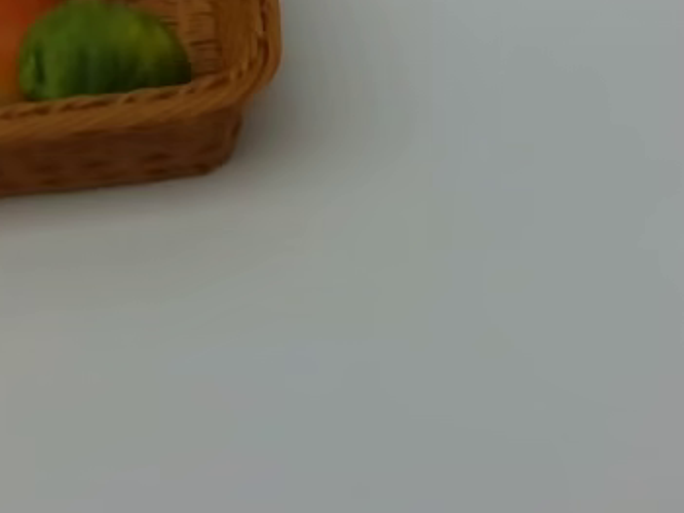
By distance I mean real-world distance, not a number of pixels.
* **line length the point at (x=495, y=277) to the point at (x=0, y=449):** 214 mm.
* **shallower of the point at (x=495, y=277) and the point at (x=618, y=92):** The point at (x=495, y=277).
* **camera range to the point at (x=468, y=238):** 518 mm.
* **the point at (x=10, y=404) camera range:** 472 mm.
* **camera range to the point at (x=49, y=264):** 524 mm.
